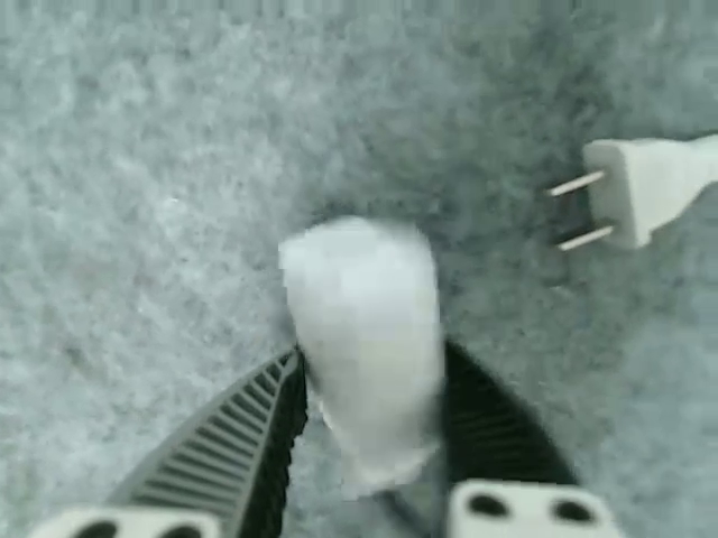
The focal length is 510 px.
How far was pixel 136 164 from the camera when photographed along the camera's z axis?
110 millimetres

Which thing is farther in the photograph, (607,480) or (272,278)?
(607,480)

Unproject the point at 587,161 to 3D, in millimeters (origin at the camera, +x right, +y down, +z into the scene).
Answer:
(53, -25, 116)

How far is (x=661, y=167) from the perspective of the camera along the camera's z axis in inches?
4.23

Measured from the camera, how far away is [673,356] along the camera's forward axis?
136 millimetres

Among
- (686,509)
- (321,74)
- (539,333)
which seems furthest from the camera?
(686,509)

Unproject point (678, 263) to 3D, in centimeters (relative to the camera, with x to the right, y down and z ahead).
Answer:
(8.0, -0.1, 12.7)

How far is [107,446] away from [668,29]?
165mm

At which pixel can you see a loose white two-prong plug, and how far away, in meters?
(644,189), 0.107 meters

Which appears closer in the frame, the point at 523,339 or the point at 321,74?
the point at 321,74

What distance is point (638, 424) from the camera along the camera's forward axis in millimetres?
142

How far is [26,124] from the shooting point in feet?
0.346

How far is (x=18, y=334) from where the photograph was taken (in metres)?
0.120

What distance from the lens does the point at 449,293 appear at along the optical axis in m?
0.125

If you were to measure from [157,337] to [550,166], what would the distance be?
10.1 cm

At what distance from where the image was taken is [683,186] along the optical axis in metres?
0.110

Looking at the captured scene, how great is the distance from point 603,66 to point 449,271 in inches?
2.20

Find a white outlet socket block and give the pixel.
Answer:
(360, 302)
